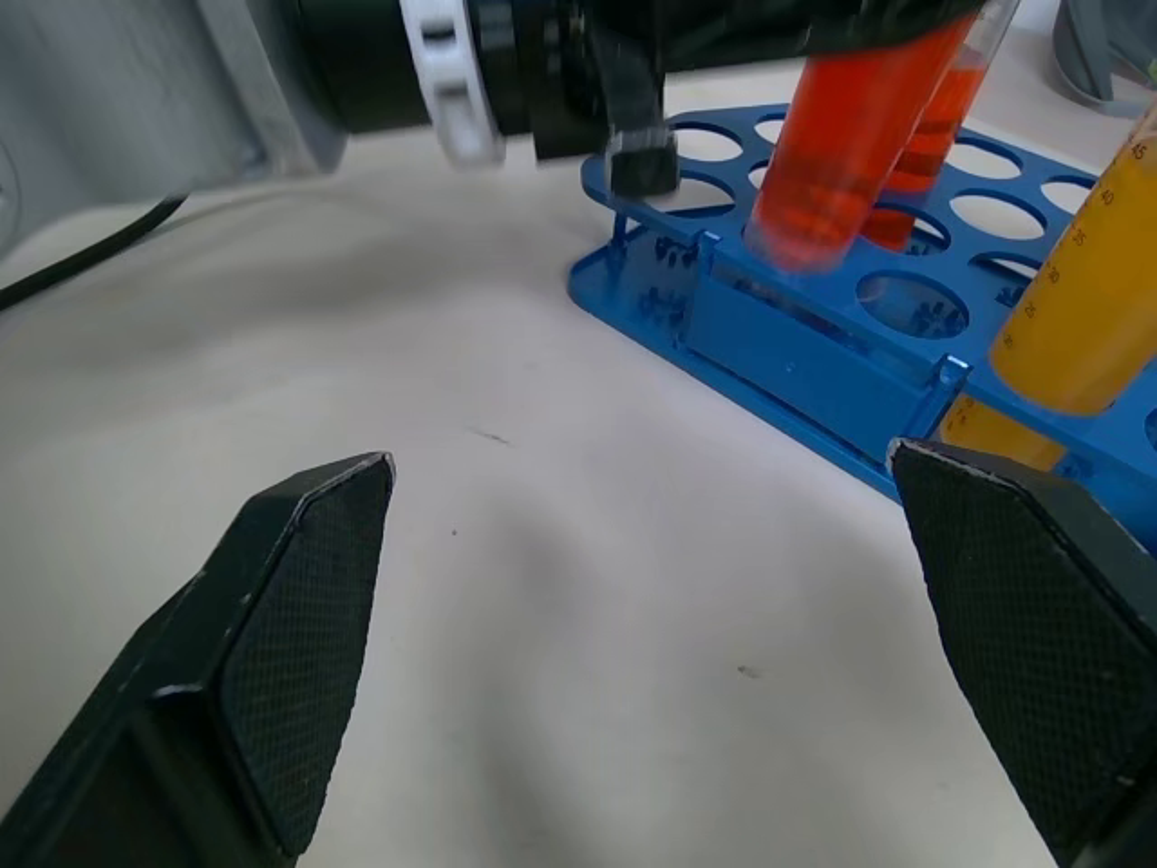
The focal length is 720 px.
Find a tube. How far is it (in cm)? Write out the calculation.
Position in the image: (836, 136)
Edges: (795, 93), (901, 151)
Apparent span = sqrt((901 - 795)^2 + (151 - 93)^2) = 121 px
Actual span ≈ 2.9 cm
Depth = focal length * actual span / apparent span = 720 * 2.9 / 121 = 17.3 cm
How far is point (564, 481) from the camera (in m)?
0.18
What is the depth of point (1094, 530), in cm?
6.8
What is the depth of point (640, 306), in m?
0.23
